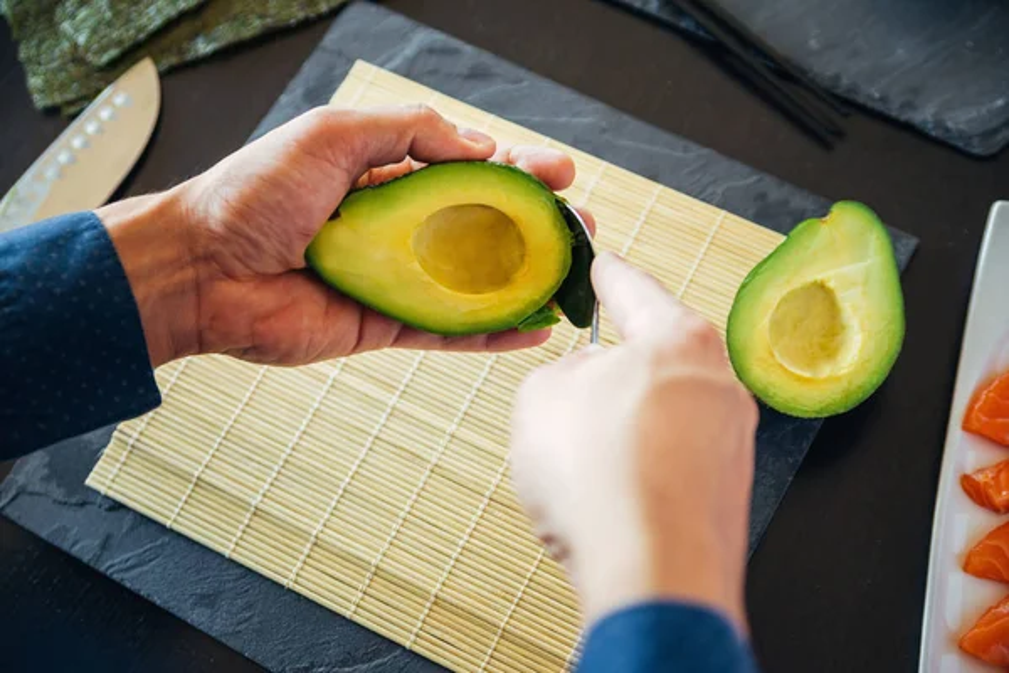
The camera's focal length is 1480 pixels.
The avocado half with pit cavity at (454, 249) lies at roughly 620 mm from the camera.
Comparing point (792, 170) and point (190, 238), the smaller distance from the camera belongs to point (190, 238).
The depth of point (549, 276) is 580 mm.
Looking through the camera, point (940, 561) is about 656 mm away.
